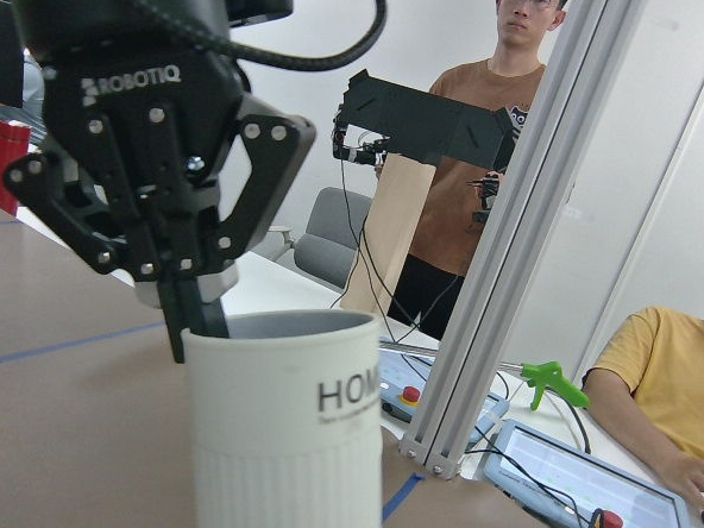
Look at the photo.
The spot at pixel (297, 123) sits 19.4 centimeters from the camera.
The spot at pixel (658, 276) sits 219.3 centimeters from the camera.
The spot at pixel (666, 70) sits 209.8 centimeters from the camera.
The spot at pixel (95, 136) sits 20.8 centimeters from the camera.
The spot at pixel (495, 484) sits 77.9 centimeters from the camera.
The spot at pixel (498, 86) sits 166.8 centimeters from the camera.
